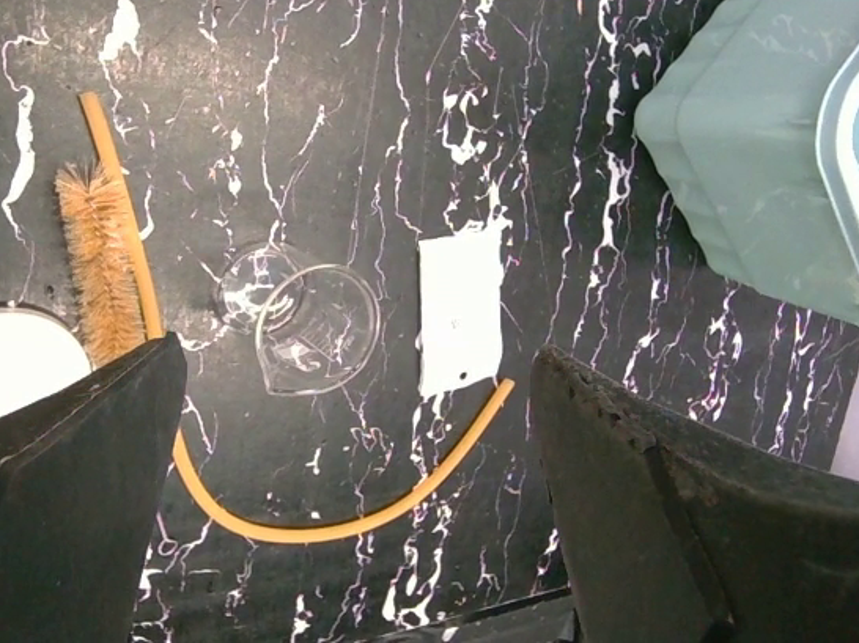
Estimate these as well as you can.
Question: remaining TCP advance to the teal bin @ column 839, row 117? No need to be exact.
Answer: 17 centimetres more.

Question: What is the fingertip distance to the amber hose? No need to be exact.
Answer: Distance is 26 centimetres.

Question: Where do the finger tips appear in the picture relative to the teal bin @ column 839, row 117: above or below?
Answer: The finger tips appear below the teal bin @ column 839, row 117 in the picture.

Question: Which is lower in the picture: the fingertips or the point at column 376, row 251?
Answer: The fingertips are lower in the picture.

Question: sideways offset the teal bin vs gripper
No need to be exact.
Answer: Estimate: 22 centimetres to the right.

